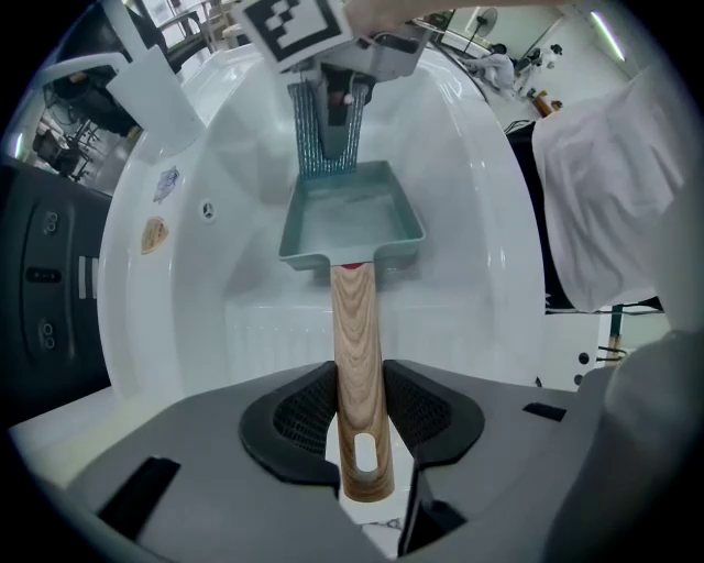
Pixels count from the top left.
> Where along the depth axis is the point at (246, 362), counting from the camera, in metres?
The point at (246, 362) sits about 0.148 m away.
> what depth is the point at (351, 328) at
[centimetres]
Estimated at 10.4 cm.
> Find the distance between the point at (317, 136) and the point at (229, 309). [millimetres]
Estimated: 219 mm.
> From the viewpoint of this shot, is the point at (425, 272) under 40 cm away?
Yes
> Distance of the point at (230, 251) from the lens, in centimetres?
17.7 cm.
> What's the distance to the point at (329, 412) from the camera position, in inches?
Looks like 3.4 in.
